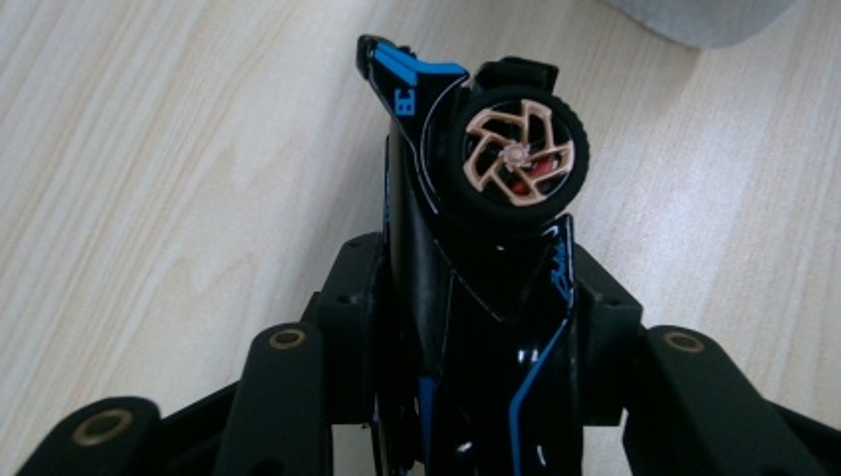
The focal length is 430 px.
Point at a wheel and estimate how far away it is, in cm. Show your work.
Location: (514, 157)
Edge pixels: (490, 228), (541, 90)
Apparent span = √((541 − 490)² + (228 − 90)²) = 147 px
Physical span ≈ 2.4 cm
Distance = focal length × physical span ÷ apparent span = 430 × 2.4 ÷ 147 = 7.0 cm
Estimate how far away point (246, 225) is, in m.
0.139
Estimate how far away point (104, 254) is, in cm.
14.4
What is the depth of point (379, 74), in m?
0.078
